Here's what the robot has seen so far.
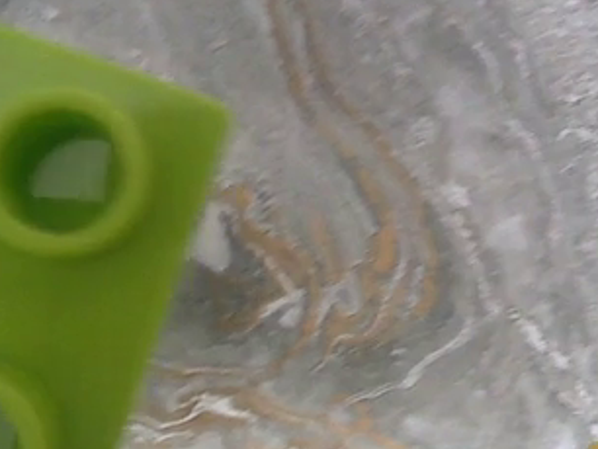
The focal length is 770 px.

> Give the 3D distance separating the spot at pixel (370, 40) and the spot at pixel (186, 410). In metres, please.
0.08
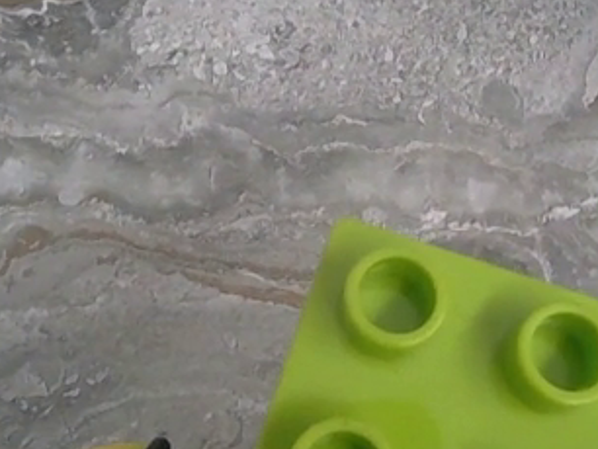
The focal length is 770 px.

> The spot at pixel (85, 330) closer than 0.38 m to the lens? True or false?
true
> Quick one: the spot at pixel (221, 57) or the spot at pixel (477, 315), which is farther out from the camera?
spot at pixel (221, 57)
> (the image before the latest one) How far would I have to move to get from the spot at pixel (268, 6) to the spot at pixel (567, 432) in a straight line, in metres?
0.11
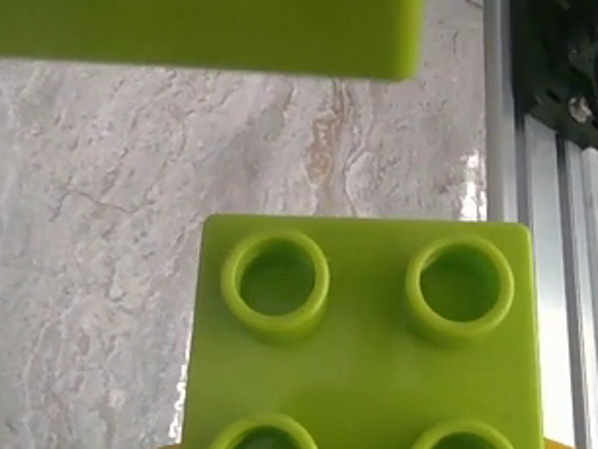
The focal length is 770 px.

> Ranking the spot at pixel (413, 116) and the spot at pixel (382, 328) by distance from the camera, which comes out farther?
spot at pixel (413, 116)
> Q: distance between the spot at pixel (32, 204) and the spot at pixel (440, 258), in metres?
0.16
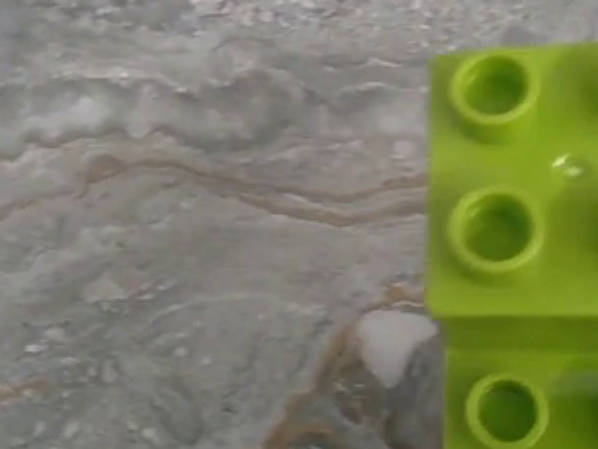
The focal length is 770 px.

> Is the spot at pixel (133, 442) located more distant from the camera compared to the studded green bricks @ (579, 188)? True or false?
true
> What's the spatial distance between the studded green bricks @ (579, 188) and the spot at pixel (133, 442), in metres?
0.14
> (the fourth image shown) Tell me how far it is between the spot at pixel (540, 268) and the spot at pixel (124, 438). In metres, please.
0.13
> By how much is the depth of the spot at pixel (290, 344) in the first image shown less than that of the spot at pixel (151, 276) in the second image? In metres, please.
0.03
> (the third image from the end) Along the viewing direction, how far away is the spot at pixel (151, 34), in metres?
0.21
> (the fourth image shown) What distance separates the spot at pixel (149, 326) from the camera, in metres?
0.20
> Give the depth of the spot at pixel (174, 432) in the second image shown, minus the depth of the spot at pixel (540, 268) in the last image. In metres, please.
0.08
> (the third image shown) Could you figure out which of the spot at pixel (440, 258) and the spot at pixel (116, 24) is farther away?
spot at pixel (440, 258)
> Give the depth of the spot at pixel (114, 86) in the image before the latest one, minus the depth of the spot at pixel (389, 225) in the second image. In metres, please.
0.05
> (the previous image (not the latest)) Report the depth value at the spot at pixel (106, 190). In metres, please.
0.22
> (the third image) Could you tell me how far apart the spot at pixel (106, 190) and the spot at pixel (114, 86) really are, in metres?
0.04
